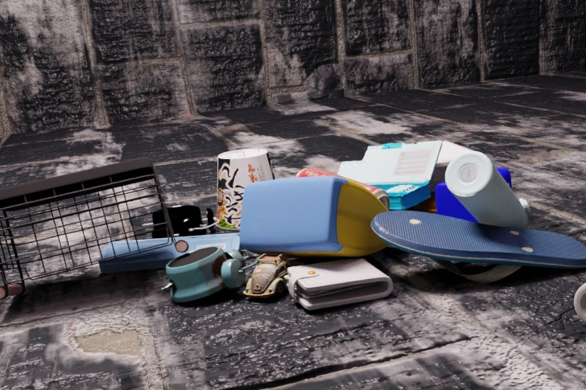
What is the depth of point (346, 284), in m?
0.920
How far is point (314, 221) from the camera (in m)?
0.987
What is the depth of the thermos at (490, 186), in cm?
102.3
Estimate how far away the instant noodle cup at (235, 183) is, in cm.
129.4
